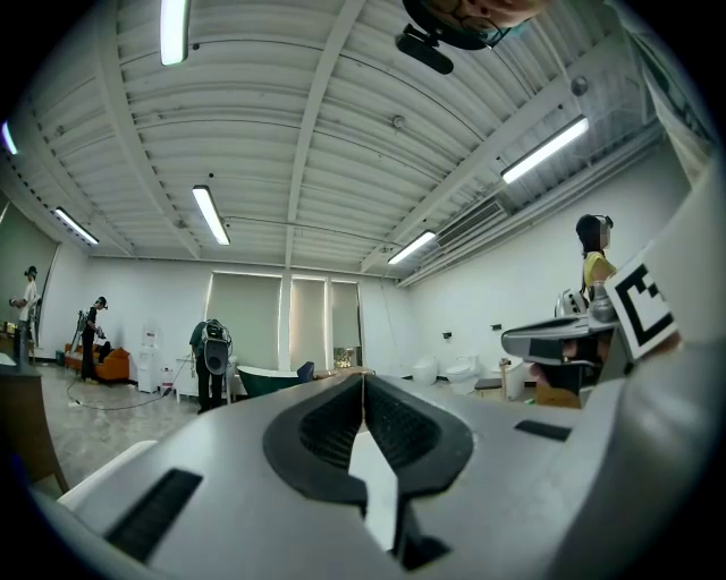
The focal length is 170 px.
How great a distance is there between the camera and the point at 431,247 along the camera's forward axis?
142.92 inches

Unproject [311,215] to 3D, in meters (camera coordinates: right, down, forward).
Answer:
(-0.777, -1.177, 2.519)

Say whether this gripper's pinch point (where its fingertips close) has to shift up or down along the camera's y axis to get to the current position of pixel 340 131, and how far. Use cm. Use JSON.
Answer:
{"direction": "up", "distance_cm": 161.5}

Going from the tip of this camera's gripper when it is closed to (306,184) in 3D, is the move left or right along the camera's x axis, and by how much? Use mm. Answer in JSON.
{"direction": "left", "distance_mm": 692}

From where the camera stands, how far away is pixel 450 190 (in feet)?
6.02

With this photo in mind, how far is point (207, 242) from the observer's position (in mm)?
2692

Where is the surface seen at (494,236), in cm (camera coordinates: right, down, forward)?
(230.4, -93.8, 245.3)

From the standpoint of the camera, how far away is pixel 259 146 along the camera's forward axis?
1.31 meters

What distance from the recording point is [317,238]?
3116mm

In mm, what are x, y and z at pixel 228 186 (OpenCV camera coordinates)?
(-1700, -1342, 1676)

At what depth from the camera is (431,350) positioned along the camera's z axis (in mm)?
4161

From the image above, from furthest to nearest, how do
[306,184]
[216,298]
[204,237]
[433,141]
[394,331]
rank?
[394,331], [216,298], [204,237], [306,184], [433,141]

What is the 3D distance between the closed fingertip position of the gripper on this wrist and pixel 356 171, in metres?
2.26

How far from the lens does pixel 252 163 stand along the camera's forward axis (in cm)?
148.5

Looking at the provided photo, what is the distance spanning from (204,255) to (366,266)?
3671mm

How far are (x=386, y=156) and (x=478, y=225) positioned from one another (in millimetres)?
1940

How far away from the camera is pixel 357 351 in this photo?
13.642ft

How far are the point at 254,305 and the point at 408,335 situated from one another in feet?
13.15

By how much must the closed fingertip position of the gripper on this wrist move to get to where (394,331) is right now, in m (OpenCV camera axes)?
(0.902, 1.072, 4.428)

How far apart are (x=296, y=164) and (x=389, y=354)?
14.247 ft

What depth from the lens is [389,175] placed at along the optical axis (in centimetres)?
186.8

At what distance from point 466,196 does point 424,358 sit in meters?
3.62

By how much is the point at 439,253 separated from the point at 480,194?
5.180ft

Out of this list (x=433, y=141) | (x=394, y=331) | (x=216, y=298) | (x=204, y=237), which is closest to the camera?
(x=433, y=141)

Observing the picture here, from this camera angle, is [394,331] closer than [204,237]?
No

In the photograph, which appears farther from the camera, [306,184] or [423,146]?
[306,184]

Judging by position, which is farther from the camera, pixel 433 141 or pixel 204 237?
pixel 204 237
